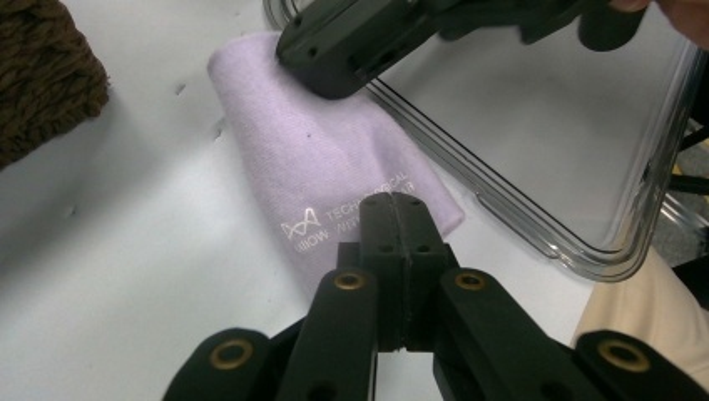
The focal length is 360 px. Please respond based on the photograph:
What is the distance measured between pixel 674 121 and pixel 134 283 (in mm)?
266

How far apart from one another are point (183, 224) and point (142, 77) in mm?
58

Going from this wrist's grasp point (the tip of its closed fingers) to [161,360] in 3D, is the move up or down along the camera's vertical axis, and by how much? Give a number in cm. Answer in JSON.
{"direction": "down", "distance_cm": 3.9}

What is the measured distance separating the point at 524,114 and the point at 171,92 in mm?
152

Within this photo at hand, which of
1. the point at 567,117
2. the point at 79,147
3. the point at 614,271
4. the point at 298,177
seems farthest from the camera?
the point at 567,117

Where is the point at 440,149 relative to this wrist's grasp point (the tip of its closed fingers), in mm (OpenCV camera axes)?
(26, -29, 38)

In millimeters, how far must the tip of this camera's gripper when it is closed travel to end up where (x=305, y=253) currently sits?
30

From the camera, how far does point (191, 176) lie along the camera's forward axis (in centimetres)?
12.3

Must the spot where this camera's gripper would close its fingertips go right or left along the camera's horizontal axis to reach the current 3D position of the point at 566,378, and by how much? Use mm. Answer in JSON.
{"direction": "right", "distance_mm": 18}

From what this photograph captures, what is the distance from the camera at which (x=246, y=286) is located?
117mm

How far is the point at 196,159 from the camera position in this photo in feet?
0.413

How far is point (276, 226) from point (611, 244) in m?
0.145

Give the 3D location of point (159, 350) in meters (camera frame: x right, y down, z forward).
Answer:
(-0.057, 0.043, 0.105)

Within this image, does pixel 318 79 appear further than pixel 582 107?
No

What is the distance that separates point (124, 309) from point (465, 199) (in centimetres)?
12.5

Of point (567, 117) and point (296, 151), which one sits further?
point (567, 117)

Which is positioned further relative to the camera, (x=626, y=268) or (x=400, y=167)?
(x=626, y=268)

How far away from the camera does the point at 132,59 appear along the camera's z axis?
0.132 metres

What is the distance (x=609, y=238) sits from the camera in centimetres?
15.7

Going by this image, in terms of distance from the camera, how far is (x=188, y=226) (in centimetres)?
11.8

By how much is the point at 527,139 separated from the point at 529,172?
0.69 inches

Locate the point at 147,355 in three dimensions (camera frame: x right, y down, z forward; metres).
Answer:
(-0.060, 0.044, 0.103)

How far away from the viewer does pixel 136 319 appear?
105 millimetres

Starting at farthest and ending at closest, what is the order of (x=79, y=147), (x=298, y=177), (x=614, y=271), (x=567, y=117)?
1. (x=567, y=117)
2. (x=614, y=271)
3. (x=79, y=147)
4. (x=298, y=177)

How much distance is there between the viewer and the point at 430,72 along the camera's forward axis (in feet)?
0.543

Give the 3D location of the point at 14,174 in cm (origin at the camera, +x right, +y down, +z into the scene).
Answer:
(-10.3, -0.8, 10.9)

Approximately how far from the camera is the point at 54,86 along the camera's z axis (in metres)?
0.102
